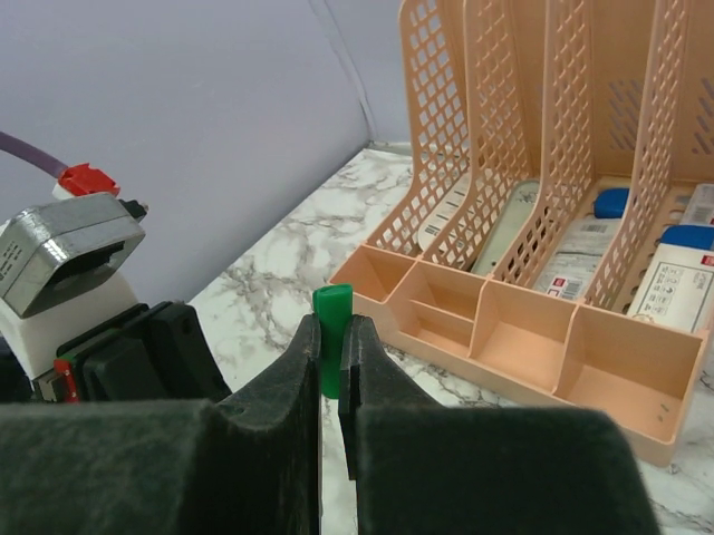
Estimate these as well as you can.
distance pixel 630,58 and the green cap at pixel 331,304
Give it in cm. 45 centimetres
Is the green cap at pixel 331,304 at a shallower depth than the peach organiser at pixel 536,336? yes
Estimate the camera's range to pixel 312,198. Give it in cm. 80 centimetres
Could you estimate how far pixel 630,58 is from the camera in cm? 42 centimetres
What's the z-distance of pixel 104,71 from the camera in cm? 58 centimetres
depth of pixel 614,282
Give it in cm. 41 centimetres
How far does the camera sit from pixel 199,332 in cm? 22 centimetres
